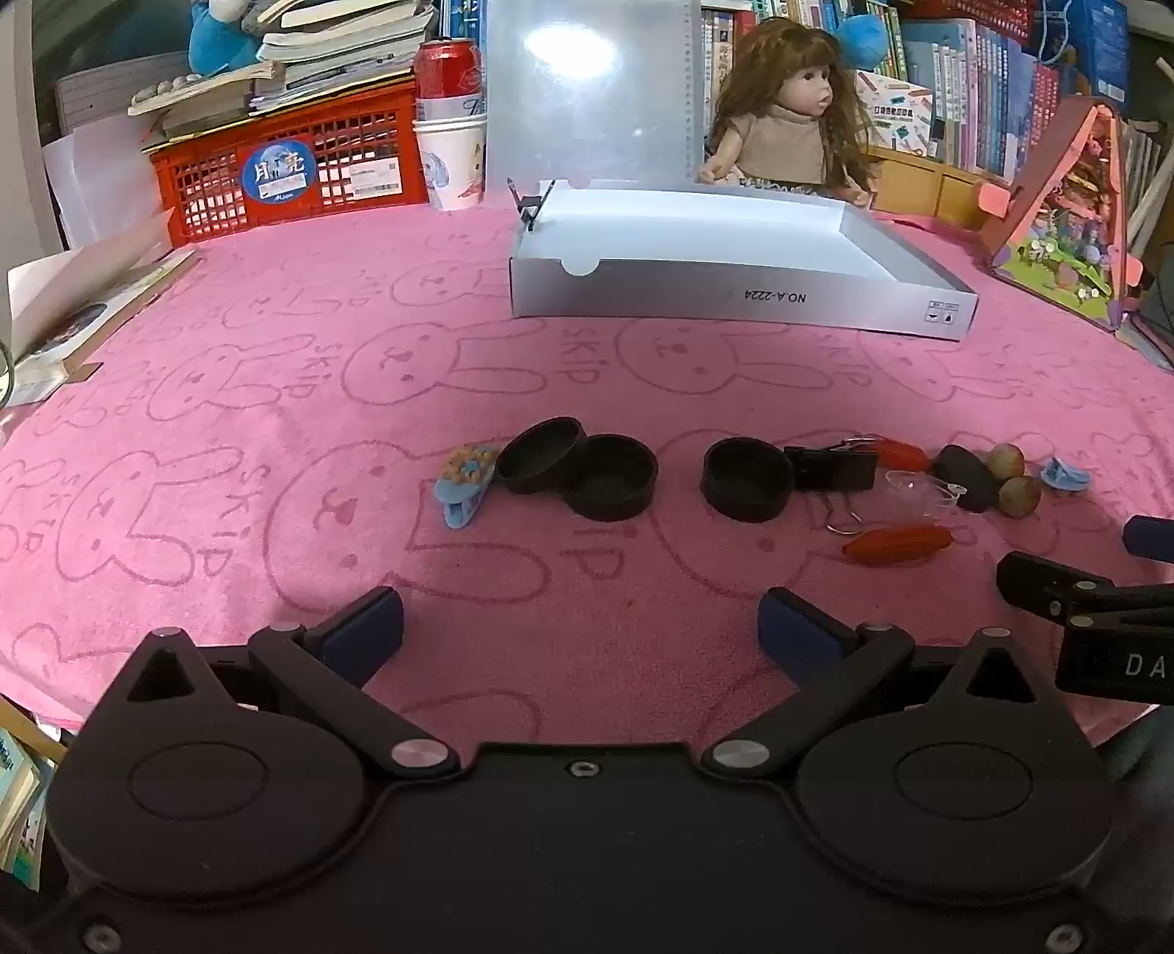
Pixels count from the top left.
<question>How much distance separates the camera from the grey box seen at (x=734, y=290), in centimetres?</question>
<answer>Depth: 28.1 cm.</answer>
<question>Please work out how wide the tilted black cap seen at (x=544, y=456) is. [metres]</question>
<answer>About 0.035 m across.</answer>
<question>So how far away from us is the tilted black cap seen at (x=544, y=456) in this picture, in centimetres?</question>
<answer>19.3 cm, roughly.</answer>
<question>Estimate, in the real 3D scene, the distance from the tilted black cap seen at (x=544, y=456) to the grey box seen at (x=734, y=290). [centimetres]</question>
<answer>That's roughly 15.9 cm.</answer>
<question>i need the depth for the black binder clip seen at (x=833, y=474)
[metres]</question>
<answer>Somewhere near 0.187 m.</answer>
